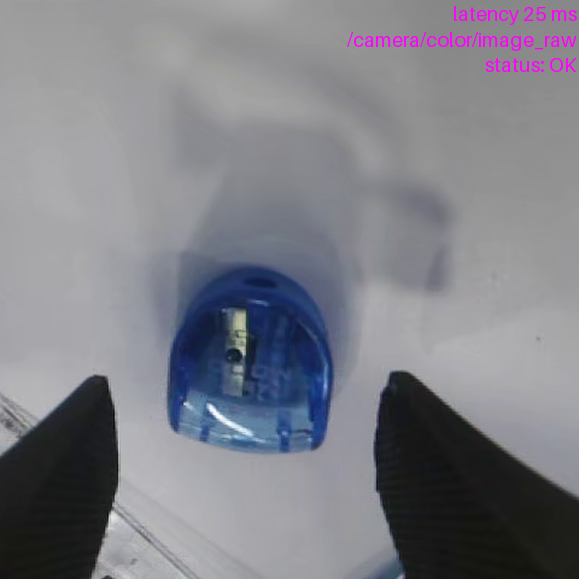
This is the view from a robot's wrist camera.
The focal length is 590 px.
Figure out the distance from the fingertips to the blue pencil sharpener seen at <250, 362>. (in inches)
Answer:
About 0.4 inches
